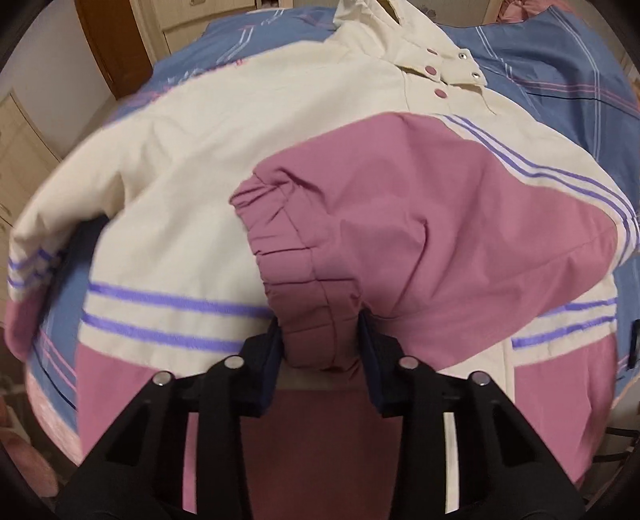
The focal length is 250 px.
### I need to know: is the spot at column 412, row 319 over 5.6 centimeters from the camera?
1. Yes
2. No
1.

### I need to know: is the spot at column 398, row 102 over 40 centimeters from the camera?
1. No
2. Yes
1.

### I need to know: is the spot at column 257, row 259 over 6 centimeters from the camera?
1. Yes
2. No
1.

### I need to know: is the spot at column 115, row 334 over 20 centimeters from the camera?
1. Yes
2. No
2.

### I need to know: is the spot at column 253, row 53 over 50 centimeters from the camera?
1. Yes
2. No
2.

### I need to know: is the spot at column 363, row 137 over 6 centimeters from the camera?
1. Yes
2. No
1.

